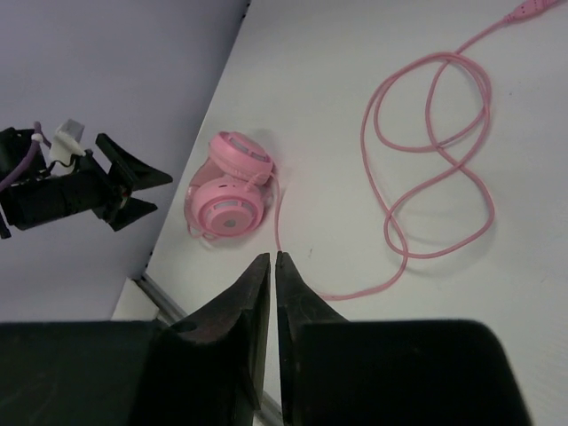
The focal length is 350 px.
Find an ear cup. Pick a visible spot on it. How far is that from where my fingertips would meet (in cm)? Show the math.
Where the fingertips would meet: at (273, 261), depth ≈ 14.9 cm
Ear cup: at (227, 209), depth ≈ 48.1 cm
Forward = object depth − fingertip depth = 48.1 − 14.9 = 33.2 cm
Right of the fingertips ≈ -7.4 cm
Down from the fingertips ≈ -2.8 cm
Total distance = √(forward² + right² + down²) = √(33.2² + (-7.4)² + (-2.8)²) = 34.1 cm
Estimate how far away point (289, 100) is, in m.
0.579
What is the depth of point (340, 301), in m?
0.405
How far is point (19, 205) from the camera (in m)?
0.413
